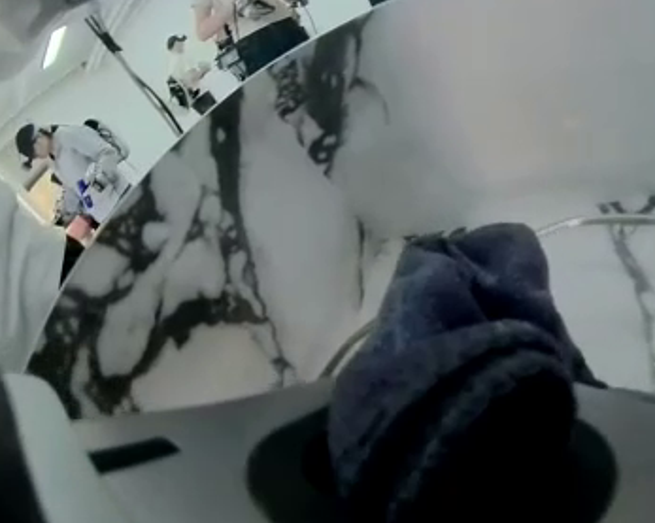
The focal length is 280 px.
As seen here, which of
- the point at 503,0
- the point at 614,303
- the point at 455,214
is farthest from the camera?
the point at 455,214

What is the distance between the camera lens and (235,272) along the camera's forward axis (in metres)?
0.147

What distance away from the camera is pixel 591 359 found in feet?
0.345

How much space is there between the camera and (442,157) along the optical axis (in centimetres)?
15.8

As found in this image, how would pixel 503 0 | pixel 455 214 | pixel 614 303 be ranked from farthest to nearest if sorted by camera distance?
pixel 455 214
pixel 614 303
pixel 503 0

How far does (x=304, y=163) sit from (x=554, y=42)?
16.5cm

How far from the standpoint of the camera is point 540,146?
4.87 inches

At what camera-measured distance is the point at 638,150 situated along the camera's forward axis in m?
0.093

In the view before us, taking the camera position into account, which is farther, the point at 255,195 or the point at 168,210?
the point at 255,195

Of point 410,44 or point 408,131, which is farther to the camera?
point 408,131

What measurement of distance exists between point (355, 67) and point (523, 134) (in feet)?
0.337

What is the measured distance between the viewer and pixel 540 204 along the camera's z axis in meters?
0.158

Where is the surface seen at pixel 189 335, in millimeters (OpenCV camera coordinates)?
(-59, 31, 126)

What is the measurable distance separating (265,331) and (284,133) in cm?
11.8

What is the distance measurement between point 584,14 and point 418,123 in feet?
0.343

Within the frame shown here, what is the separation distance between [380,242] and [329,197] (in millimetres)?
63

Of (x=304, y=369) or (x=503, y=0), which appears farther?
(x=304, y=369)

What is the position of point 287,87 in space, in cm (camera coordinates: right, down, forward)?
(-2.9, -9.9, 15.5)

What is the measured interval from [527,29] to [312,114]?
0.129 metres

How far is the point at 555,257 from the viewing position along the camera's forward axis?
143 millimetres

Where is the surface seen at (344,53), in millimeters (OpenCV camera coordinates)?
(2, -106, 127)

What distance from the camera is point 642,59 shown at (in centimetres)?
5.8

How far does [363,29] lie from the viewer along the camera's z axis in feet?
0.369
